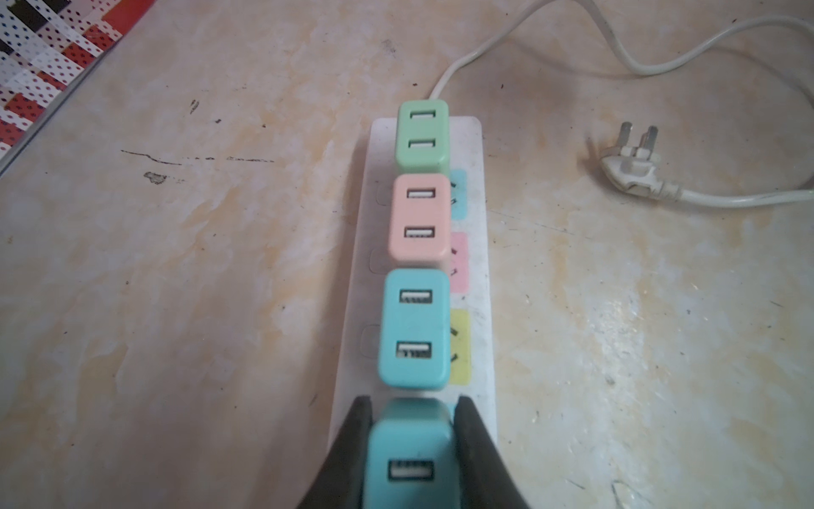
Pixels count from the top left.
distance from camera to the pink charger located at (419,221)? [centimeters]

11.8 cm.

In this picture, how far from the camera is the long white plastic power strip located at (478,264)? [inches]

6.3 in.

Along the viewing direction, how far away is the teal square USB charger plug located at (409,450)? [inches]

3.0 in.

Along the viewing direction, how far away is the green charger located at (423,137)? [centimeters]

13.4 cm.

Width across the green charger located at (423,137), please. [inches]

1.0 in.

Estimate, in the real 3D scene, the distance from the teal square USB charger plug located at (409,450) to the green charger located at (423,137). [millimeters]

115 mm.

